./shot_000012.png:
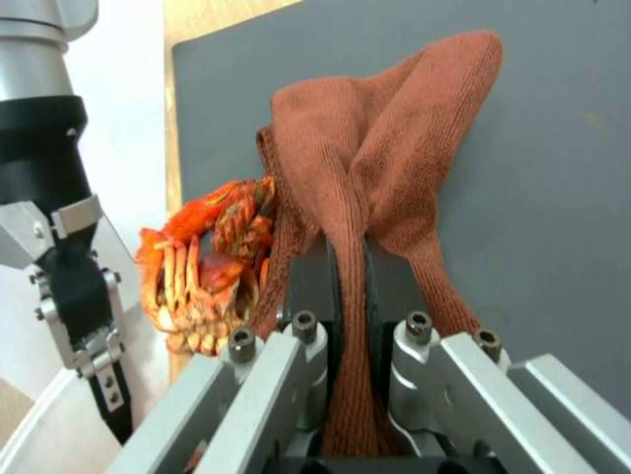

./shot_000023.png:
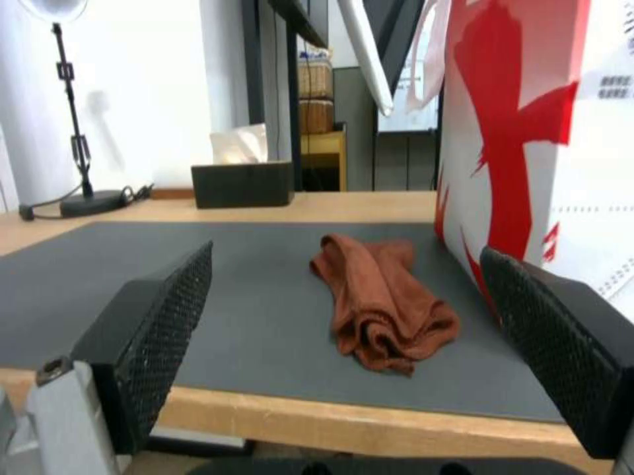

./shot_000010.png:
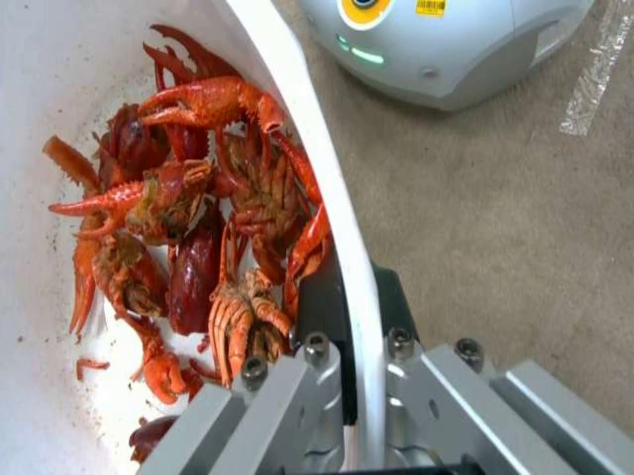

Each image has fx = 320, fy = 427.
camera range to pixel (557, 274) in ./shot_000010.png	611 millimetres
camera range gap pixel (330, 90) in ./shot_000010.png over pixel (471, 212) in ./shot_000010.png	119 millimetres
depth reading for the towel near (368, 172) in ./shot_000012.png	143 millimetres
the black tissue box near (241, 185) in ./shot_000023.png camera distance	764 millimetres
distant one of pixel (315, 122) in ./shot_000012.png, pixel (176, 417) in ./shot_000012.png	Pixel (315, 122) in ./shot_000012.png
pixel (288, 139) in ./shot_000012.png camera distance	156 millimetres
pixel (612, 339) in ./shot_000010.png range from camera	580 millimetres
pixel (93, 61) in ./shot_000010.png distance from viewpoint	178 millimetres
